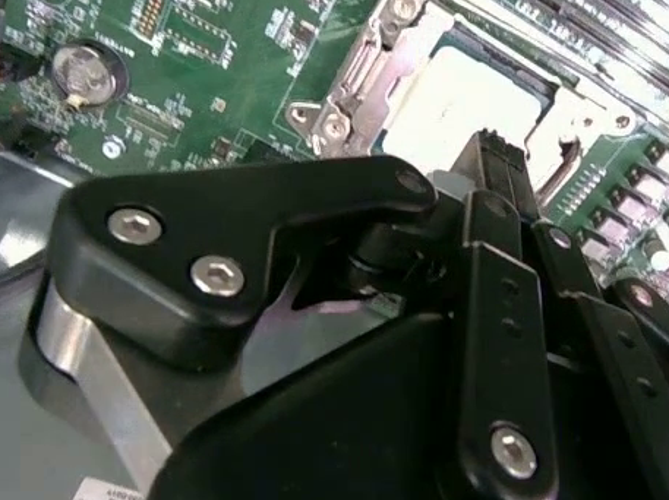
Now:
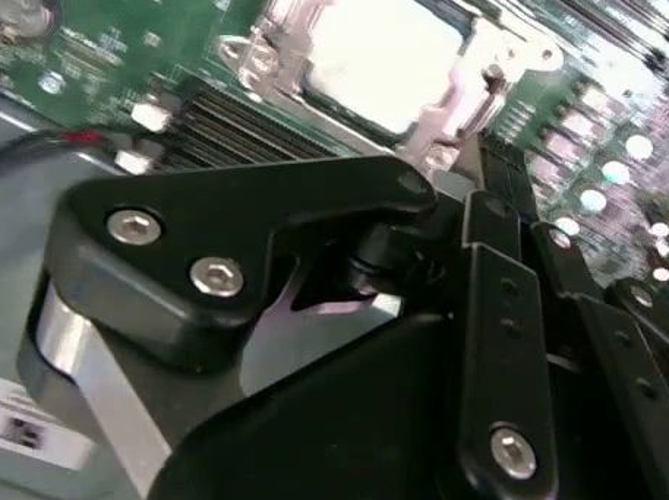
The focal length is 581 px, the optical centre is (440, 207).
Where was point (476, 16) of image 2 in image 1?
[555, 85]
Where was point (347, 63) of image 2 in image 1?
[422, 131]
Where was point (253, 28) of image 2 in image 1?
[326, 95]
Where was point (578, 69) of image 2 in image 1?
[653, 134]
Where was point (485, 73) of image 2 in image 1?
[560, 140]
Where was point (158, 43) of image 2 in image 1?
[225, 108]
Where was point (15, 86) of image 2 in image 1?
[73, 150]
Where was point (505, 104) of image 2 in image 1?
[578, 168]
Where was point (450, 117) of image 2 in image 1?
hidden
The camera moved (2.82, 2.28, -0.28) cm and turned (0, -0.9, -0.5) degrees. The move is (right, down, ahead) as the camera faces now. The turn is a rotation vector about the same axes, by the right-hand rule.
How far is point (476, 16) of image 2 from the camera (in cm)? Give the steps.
Match in image 1: (555, 85)
Lens distortion: small
With the camera's turn undone = (555, 85) rotated by (0, 0.9, 0.5) degrees = (566, 86)
Parallax in x = 566 - 476 = 90 px
Pixels from centre = 566 - 440 = 126 px
Depth = (focal length · move right - pixels from centre · move ahead) / parallax = (581 · 2.82 - 126 · (-0.28)) / 90 = (1638.42 - (-35.28)) / 90 = 1673.7 / 90 = 18.6 cm
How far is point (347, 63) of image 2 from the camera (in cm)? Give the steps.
Match in image 1: (422, 131)
Lens distortion: small
With the camera's turn undone = (422, 131) rotated by (0, 0.9, 0.5) degrees = (432, 131)
Parallax in x = 432 - 347 = 85 px
Pixels from centre = 432 - 440 = -8 px
Depth = (focal length · move right - pixels from centre · move ahead) / parallax = (581 · 2.82 - (-8) · (-0.28)) / 85 = (1638.42 - 2.24) / 85 = 1636.18 / 85 = 19.2 cm
